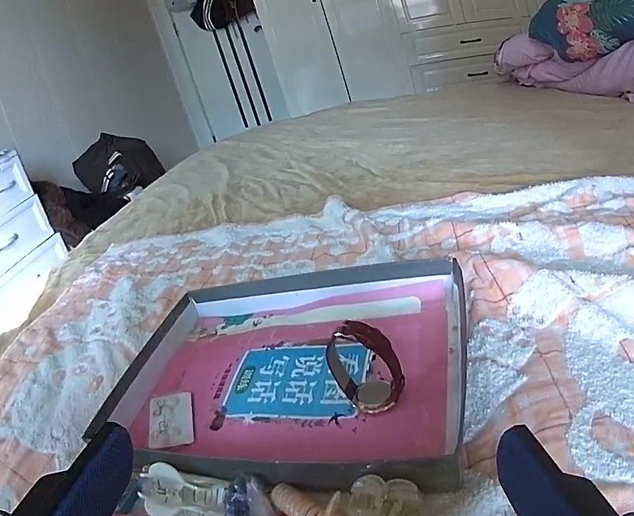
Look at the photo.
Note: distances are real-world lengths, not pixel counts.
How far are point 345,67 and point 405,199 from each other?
2205 millimeters.
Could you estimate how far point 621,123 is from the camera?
833 millimeters.
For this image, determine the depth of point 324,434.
319 millimeters.
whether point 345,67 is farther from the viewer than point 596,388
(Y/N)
Y.
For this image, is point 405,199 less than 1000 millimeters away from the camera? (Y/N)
Y.
